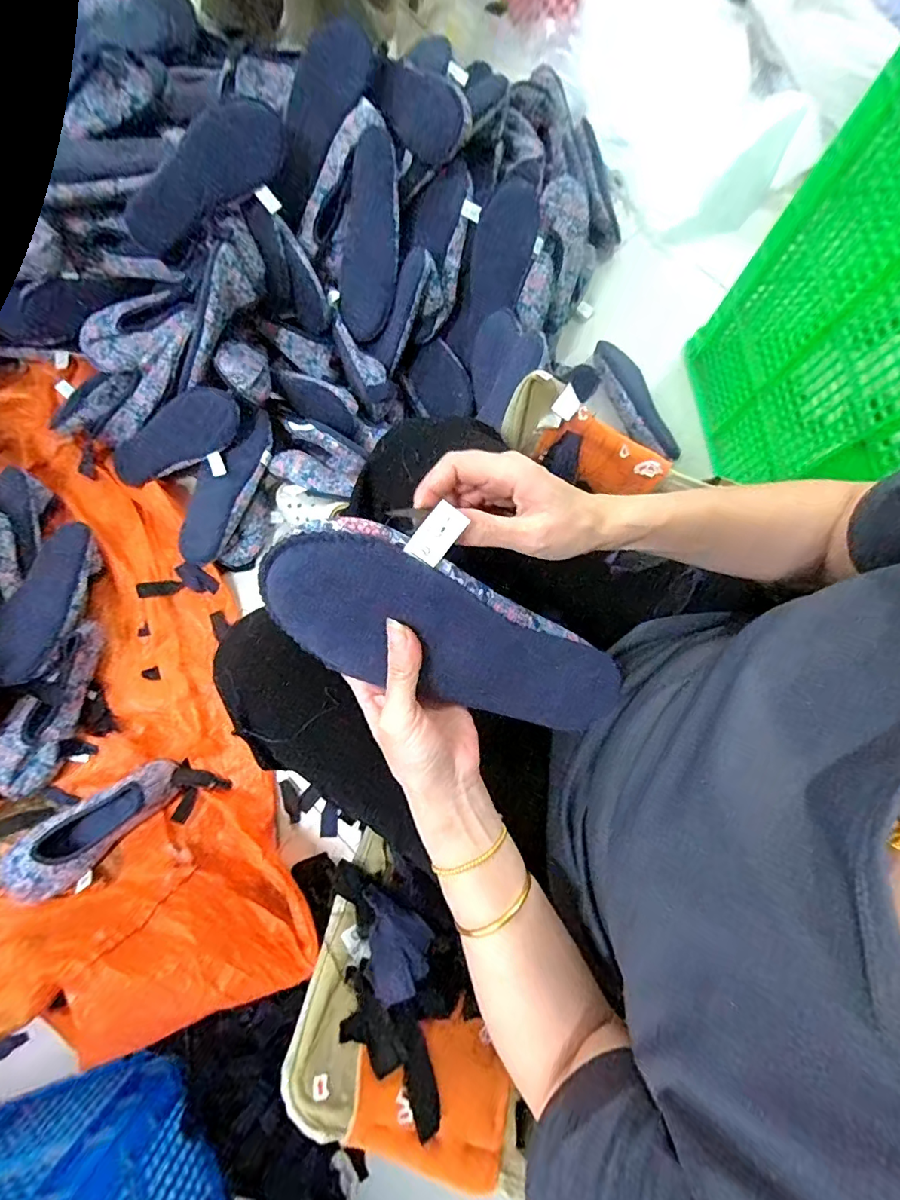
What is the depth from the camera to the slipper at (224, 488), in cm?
78.9
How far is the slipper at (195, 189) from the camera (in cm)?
75.6
